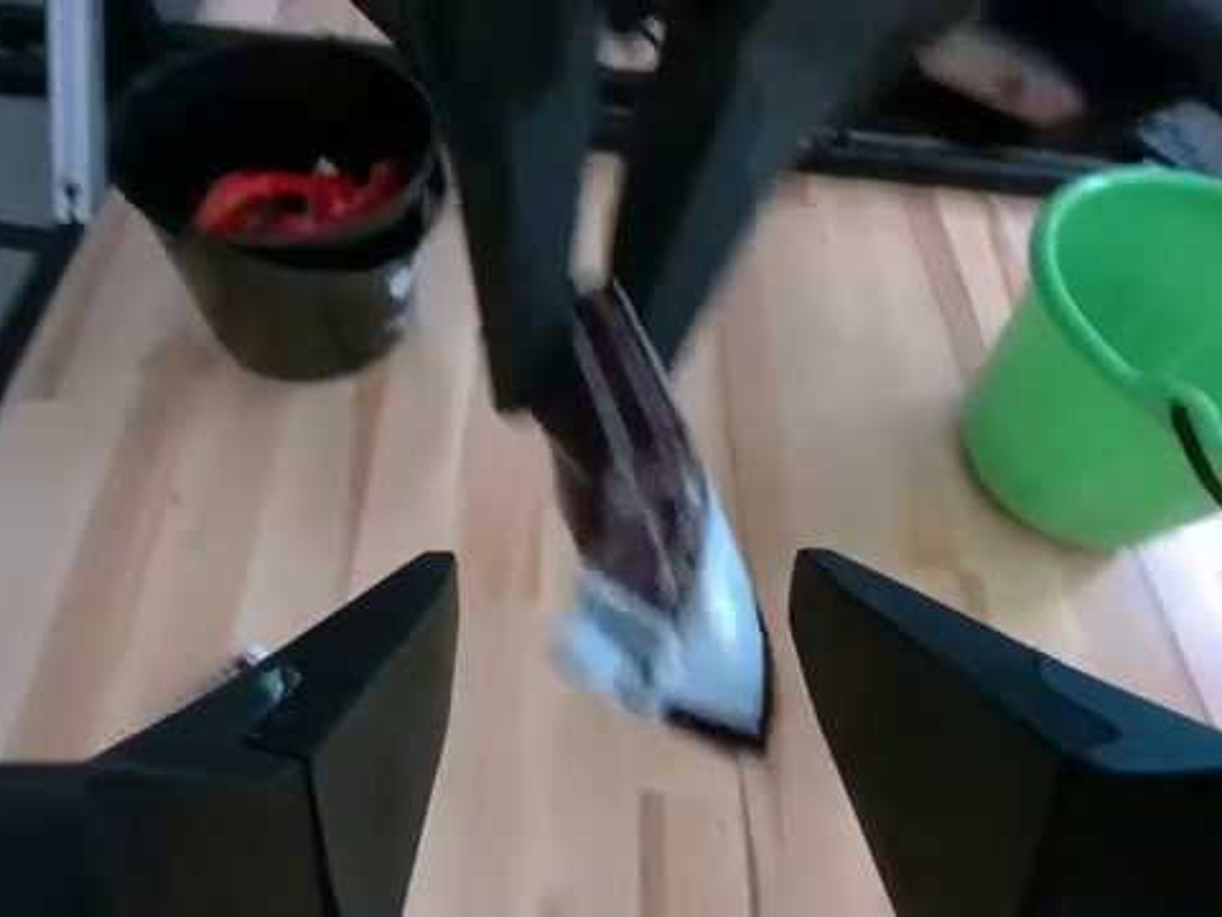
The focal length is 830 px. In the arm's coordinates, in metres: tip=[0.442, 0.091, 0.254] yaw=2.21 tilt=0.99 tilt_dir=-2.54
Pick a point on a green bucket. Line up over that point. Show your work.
Green bucket: at (1179, 393)
Spot straight below the gripper: (650, 594)
Offset right in the picture: about 0.220 m
Offset up in the picture: about 0.147 m
Picture right, in the arm's axes = (cos(yaw), sin(yaw)) = (cos(2.21), sin(2.21)) = (-0.597, 0.803)
Picture up, in the arm's axes = (-sin(yaw), cos(yaw)) = (-0.803, -0.597)
Move = offset right * picture right + offset up * picture up = 0.220 * (-0.597, 0.803) + 0.147 * (-0.803, -0.597) = (-0.249, 0.089) m
Target = tip + move = (0.442, 0.091) + (-0.249, 0.089) = (0.193, 0.180) m
Distance to move = sqrt((-0.249)^2 + 0.089^2) = 0.264 m
Lined up before moving (within 0.02 m)? 0.264 >= 0.02, so no
